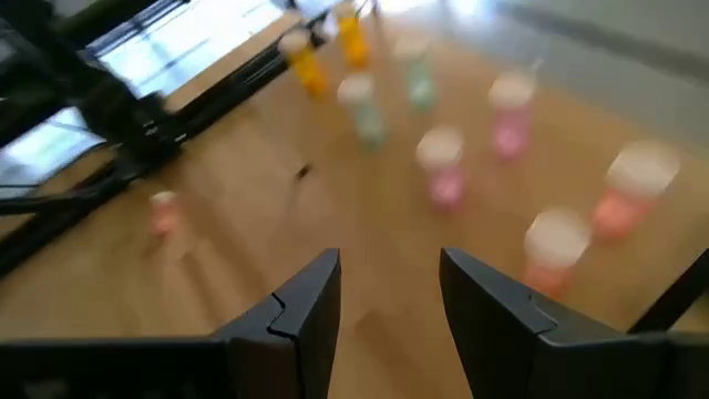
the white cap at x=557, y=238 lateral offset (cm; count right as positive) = 9
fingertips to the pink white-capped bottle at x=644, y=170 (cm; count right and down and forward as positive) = [13, -1, 8]
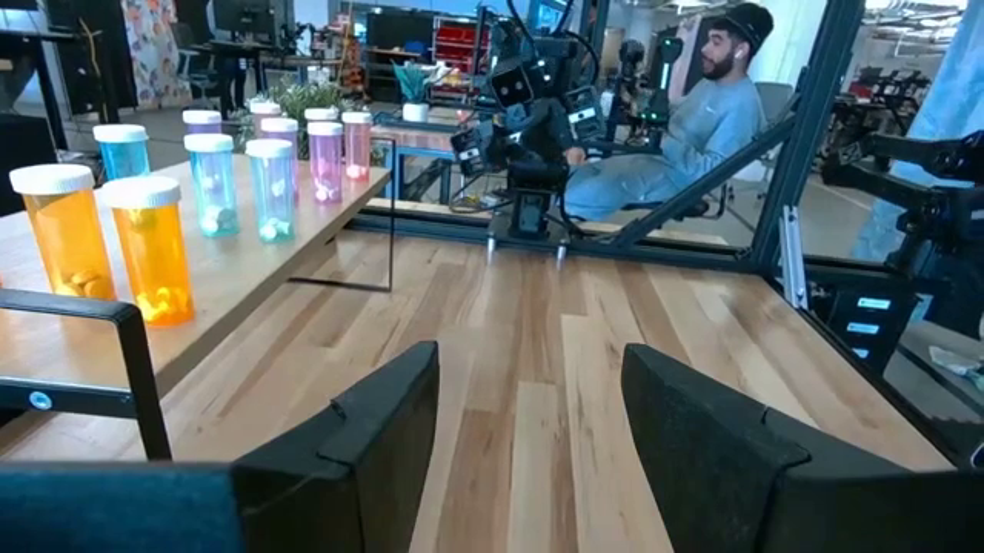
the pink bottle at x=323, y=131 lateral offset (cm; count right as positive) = -15
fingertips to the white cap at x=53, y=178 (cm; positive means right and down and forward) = [-19, -3, 11]
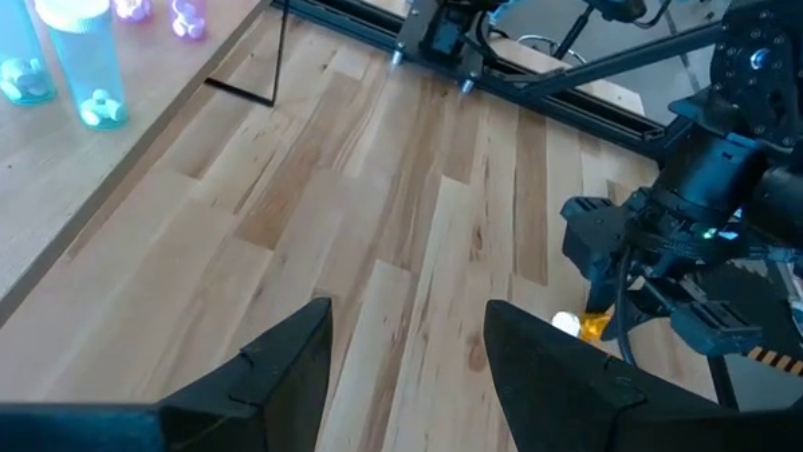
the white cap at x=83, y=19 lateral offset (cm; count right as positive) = -13
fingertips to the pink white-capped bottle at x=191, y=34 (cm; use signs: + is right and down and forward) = [-13, -9, 21]
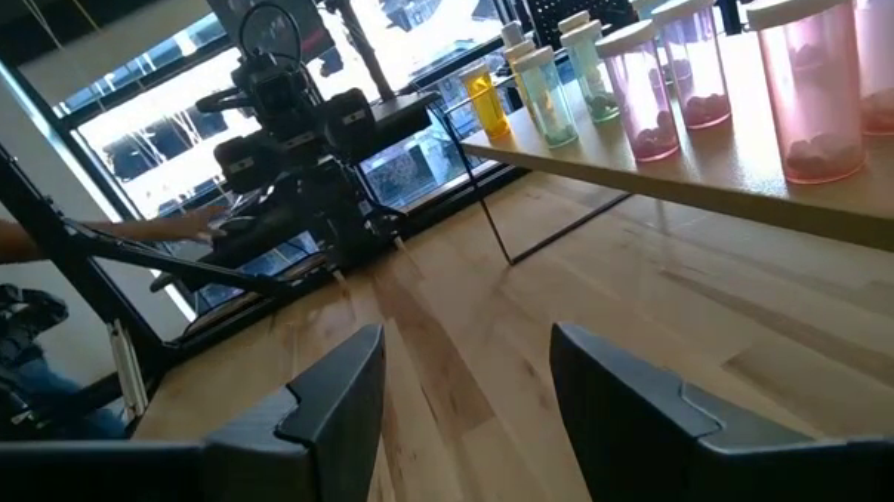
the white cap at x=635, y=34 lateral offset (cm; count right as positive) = 8
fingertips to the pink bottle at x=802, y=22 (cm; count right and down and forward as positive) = [10, -7, 7]
